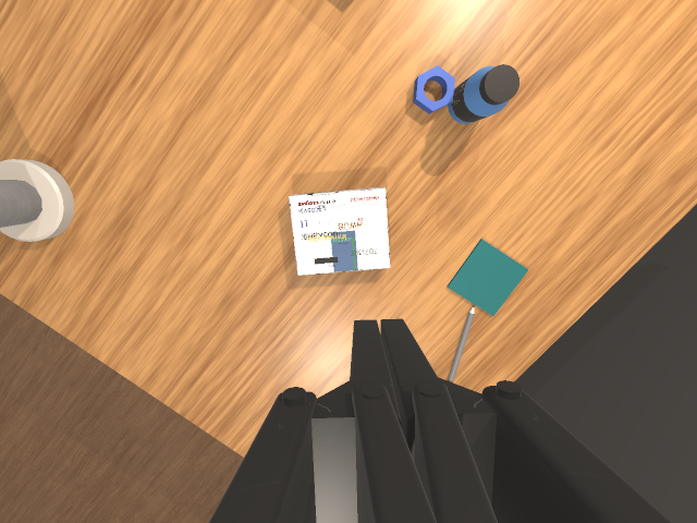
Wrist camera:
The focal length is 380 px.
> Between the bottle seen at (484, 94) and the pen seen at (462, 344), what's closest to the camera?
bottle
> Range to the box seen at (340, 231), in cm? Leave out the unit.
41.3
> What's the z-distance of the tile seen at (487, 277) from the camera, in cm? Leave out the unit.
45.6
> i need the depth for the spot at pixel (247, 136)
In cm, please. Leave out the unit.
42.0
> How far does the spot at pixel (426, 89) lie from the point of view of this shot, in cm? Leave out the unit.
41.1
> What's nearer the camera in this picture, the spot at pixel (266, 411) or the nut seen at (444, 85)?
nut seen at (444, 85)
> I want to know how far the spot at pixel (405, 185) is from the camera. In cm, please. Leave out the unit.
43.4
> Distance of the spot at pixel (545, 155) from the lens, in cm? Leave out the unit.
42.8
